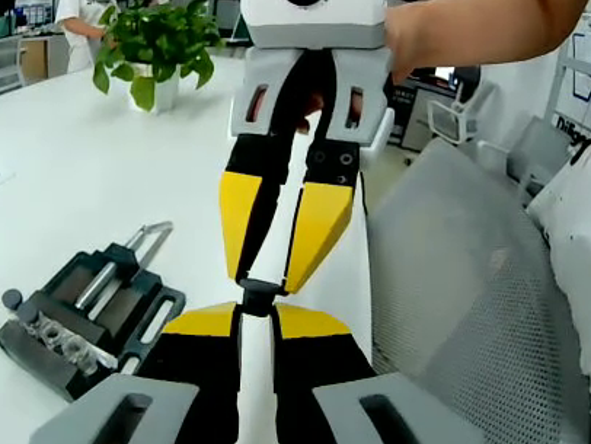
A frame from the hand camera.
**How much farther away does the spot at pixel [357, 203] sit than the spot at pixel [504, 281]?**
I'd say 28.8 cm.

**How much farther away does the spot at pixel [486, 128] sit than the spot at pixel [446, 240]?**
I'd say 184.5 cm.

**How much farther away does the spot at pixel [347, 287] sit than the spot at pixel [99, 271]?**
I'd say 10.0 cm.

